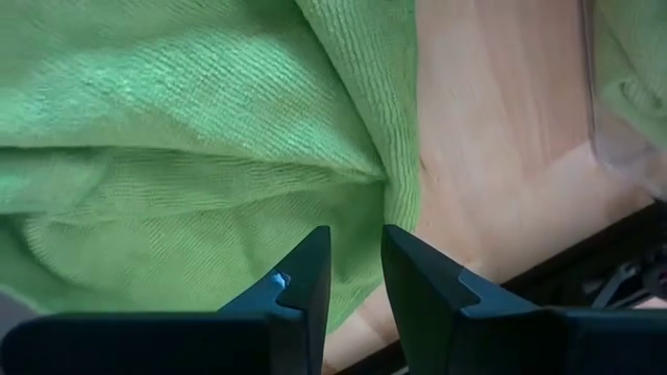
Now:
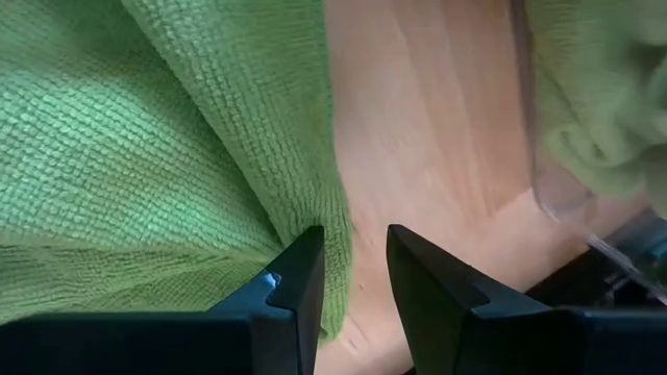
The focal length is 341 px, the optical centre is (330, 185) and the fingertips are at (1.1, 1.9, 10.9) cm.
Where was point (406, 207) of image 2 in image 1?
[470, 152]
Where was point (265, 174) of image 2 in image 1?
[370, 104]
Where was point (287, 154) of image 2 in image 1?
[387, 89]
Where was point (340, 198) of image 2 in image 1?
[414, 140]
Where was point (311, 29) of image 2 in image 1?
out of view
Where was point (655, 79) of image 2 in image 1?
out of view
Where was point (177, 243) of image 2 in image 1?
[307, 154]
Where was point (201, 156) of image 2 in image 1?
[325, 91]
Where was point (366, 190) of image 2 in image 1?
[436, 134]
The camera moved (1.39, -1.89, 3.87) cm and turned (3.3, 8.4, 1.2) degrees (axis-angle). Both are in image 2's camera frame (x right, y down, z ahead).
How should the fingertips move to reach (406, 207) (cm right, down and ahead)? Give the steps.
Same point in image 1: (470, 152)
Lens distortion: small
With the camera's turn undone = (470, 152) rotated by (-3.3, -8.4, -1.2) degrees = (414, 171)
Disparity in y = 171 - 207 = -36 px
Pixels from centre = 171 - 185 = -14 px
Depth = (focal length × move down - pixels from centre × move ahead) / disparity = (341 × (-1.89) - (-14) × 3.87) / (-36) = (-644.49 - (-54.18)) / (-36) = -590.31 / (-36) = 16.4 cm
Right of the camera = (x - centre x) × depth / focal length = (406 - 330) × 16.4 / 341 = 3.7 cm
Down from the camera = (y - centre y) × depth / focal length = (207 - 185) × 16.4 / 341 = 1.1 cm
Offset = (right, down, depth) - fingertips = (3.7, 1.1, 16.4) - (1.1, 1.9, 10.9) = (2.6, -0.8, 5.5) cm
Between the fingers? no
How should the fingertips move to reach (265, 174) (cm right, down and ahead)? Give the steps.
Same point in image 1: (370, 104)
Lens distortion: small
With the camera's turn undone = (370, 104) rotated by (-3.3, -8.4, -1.2) degrees = (318, 125)
Disparity in x = 318 - 265 = 53 px
Pixels from centre = 318 - 330 = -12 px
Depth = (focal length × move right - pixels from centre × move ahead) / disparity = (341 × 1.39 - (-12) × 3.87) / 53 = (473.99 - (-46.44)) / 53 = 520.43 / 53 = 9.8 cm
Right of the camera = (x - centre x) × depth / focal length = (265 - 330) × 9.8 / 341 = -1.9 cm
Down from the camera = (y - centre y) × depth / focal length = (174 - 185) × 9.8 / 341 = -0.3 cm
Offset = (right, down, depth) - fingertips = (-1.9, -0.3, 9.8) - (1.1, 1.9, 10.9) = (-3.0, -2.2, -1.1) cm
Between the fingers? no
